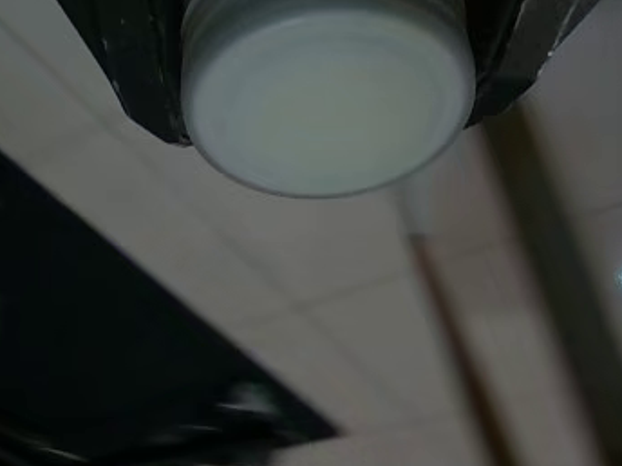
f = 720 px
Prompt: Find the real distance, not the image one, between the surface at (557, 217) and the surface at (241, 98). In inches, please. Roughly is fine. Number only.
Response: 19

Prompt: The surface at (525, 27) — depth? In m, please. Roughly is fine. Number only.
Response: 0.08

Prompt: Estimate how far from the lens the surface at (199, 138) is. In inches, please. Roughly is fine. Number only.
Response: 3

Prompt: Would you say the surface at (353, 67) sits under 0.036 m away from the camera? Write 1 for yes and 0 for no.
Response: 0

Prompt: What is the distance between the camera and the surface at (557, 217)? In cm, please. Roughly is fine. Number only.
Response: 51

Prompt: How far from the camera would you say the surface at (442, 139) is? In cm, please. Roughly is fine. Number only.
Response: 8

